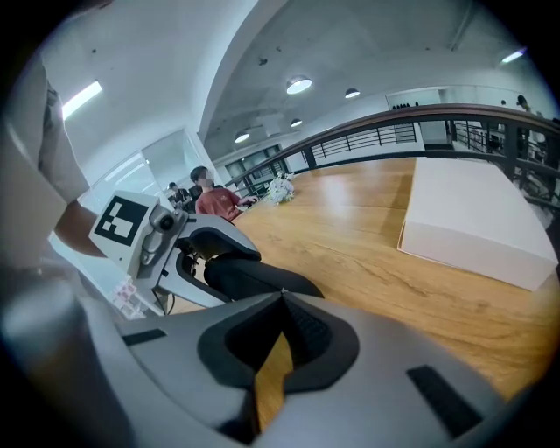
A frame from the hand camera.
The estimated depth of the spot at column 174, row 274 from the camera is 117 mm.
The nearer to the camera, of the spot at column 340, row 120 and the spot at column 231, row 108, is the spot at column 231, row 108.
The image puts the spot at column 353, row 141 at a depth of 4213 mm.
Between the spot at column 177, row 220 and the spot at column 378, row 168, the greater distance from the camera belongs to the spot at column 378, row 168.
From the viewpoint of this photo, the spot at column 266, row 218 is 475 mm away.
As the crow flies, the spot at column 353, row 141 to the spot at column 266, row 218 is 5727 mm.
